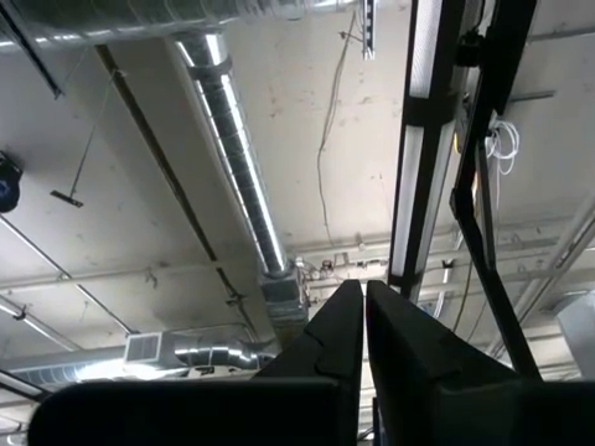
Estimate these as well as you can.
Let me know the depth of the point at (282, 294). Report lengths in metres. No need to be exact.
2.69 m

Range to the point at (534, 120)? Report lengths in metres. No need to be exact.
1.98 m

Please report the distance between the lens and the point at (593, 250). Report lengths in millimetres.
2745 mm

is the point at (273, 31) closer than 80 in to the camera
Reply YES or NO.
YES

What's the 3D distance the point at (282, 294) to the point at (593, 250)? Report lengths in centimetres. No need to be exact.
227 cm

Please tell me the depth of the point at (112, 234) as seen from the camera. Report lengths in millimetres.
2393 mm

